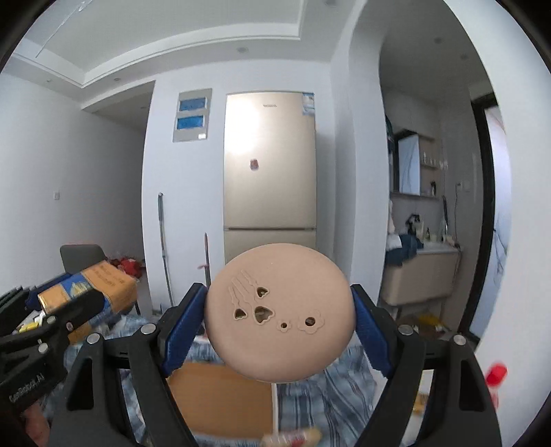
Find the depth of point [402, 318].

Approx. 170.7 centimetres

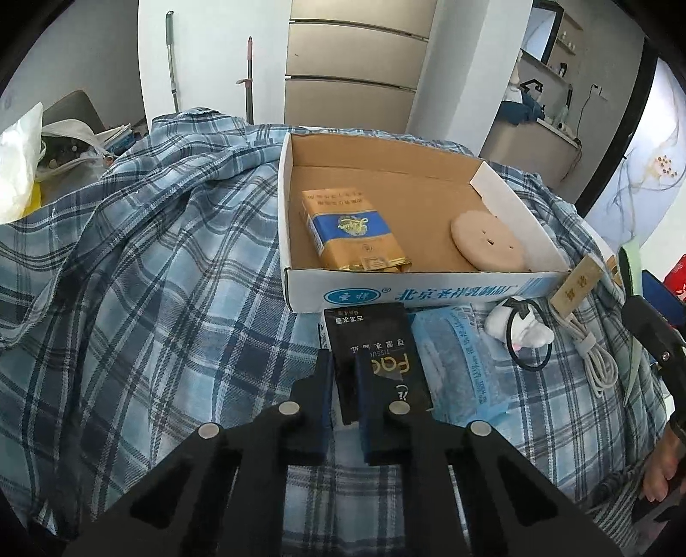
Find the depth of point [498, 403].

Approx. 11.3 centimetres

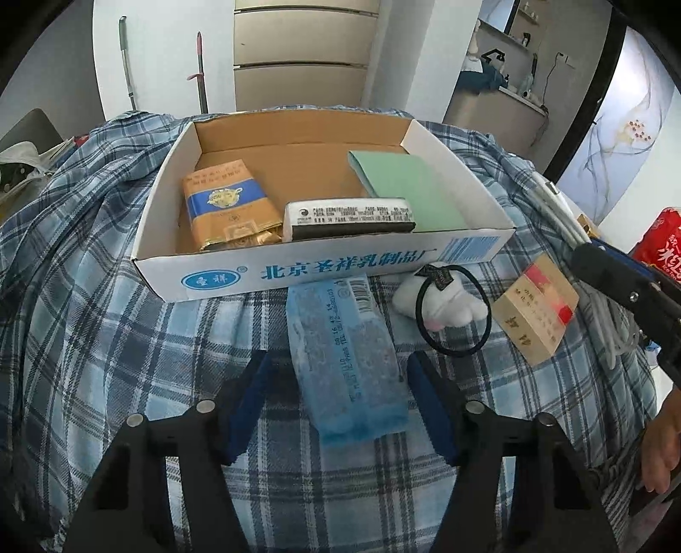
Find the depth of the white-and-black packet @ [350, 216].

Approx. 12.1 centimetres

